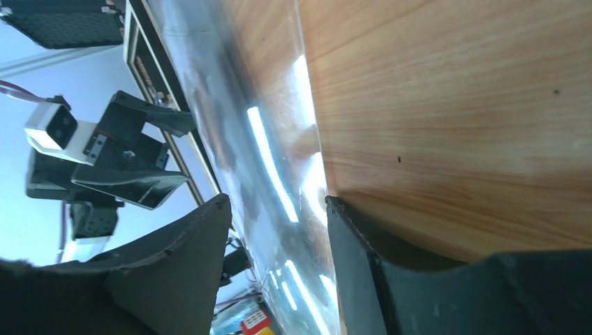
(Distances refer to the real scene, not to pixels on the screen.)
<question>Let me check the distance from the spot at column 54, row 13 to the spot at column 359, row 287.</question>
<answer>32.1in</answer>
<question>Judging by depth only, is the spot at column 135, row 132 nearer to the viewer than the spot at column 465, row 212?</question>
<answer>no</answer>
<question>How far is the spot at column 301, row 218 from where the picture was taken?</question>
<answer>7.8in</answer>
